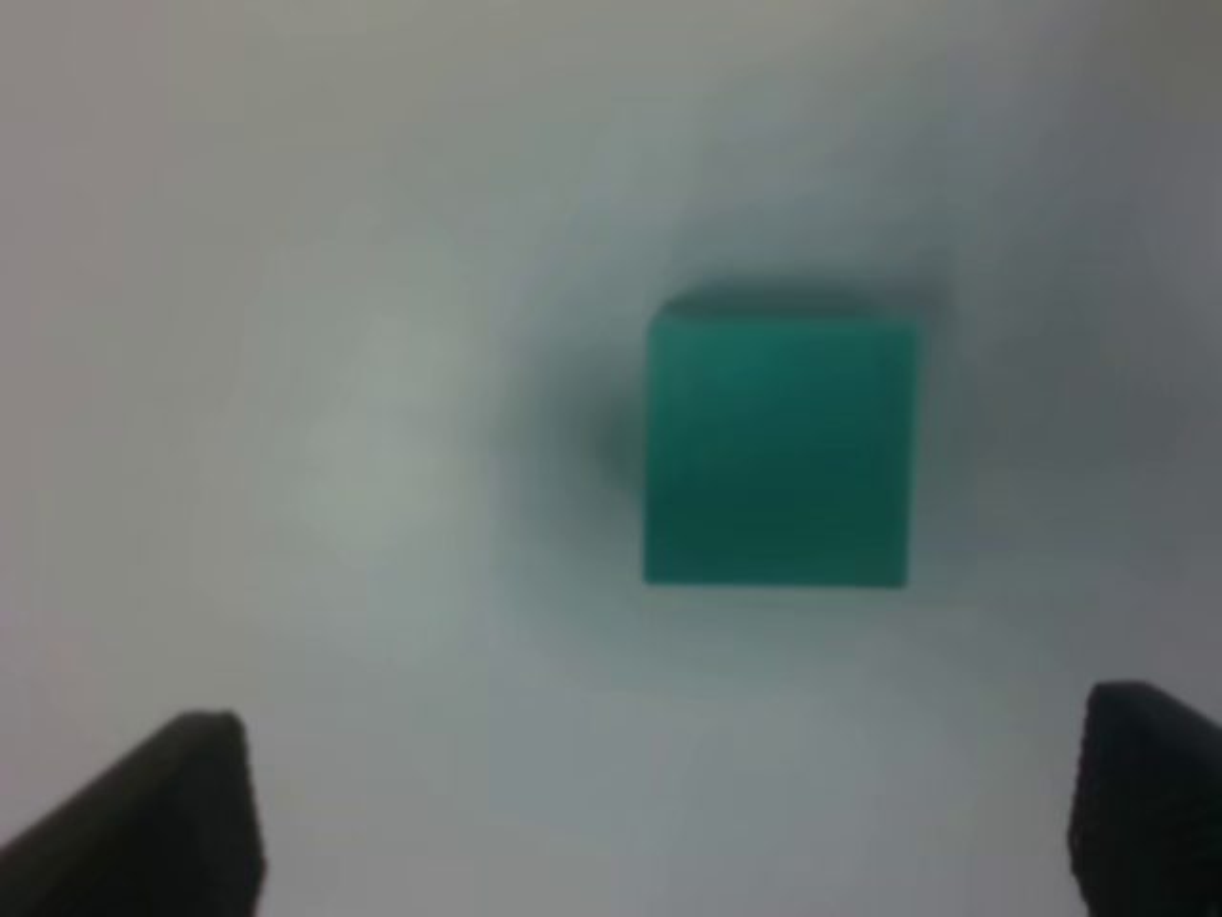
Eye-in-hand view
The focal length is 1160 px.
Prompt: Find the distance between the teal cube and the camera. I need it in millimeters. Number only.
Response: 170

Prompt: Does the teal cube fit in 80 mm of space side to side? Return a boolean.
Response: true

